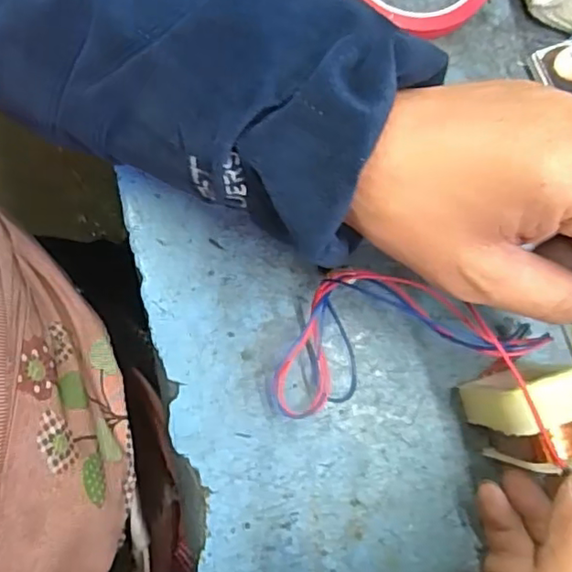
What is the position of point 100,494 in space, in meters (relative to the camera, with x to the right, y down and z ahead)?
(-0.104, 0.113, 0.334)

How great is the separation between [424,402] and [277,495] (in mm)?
89

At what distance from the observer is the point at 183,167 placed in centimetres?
25.1

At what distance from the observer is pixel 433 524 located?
32.3 centimetres

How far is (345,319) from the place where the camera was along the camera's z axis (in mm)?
329

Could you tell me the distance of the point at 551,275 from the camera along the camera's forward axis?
0.780ft

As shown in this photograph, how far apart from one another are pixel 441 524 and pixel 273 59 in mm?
242

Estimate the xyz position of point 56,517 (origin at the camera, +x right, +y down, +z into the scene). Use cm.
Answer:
(-11.9, 11.7, 31.1)

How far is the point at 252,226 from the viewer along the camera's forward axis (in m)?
0.32

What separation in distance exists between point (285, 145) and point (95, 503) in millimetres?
229

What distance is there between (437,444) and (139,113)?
0.22 metres

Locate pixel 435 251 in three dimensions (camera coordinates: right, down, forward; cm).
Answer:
(5.5, -1.4, 22.9)

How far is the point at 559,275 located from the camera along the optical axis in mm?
239

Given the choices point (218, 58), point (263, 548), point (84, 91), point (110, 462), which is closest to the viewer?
point (218, 58)

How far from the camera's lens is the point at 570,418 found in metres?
0.28

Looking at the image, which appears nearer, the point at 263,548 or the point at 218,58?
the point at 218,58

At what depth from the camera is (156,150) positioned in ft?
0.82

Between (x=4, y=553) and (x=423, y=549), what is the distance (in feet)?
0.68

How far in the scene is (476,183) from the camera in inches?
8.26

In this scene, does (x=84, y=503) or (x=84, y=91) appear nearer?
(x=84, y=91)

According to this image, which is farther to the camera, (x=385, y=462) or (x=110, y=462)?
(x=110, y=462)

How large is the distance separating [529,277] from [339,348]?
0.385 feet

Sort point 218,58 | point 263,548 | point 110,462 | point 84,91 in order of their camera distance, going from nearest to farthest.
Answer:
point 218,58
point 84,91
point 263,548
point 110,462
